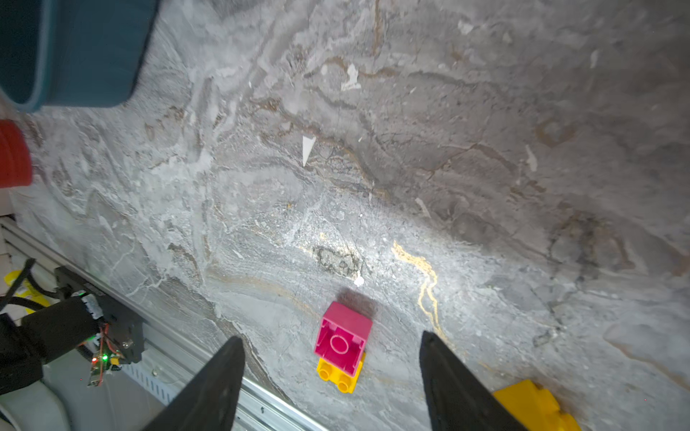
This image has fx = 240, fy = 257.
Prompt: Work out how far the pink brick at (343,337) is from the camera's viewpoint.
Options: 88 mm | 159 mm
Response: 159 mm

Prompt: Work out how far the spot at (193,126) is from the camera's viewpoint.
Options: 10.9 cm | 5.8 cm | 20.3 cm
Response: 20.3 cm

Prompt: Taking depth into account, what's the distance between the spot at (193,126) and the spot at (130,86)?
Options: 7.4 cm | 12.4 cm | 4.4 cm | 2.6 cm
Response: 7.4 cm

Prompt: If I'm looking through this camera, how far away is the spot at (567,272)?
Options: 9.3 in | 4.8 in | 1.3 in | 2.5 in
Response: 4.8 in

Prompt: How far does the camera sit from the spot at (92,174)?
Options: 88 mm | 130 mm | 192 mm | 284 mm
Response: 284 mm

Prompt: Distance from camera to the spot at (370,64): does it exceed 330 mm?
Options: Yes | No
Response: No

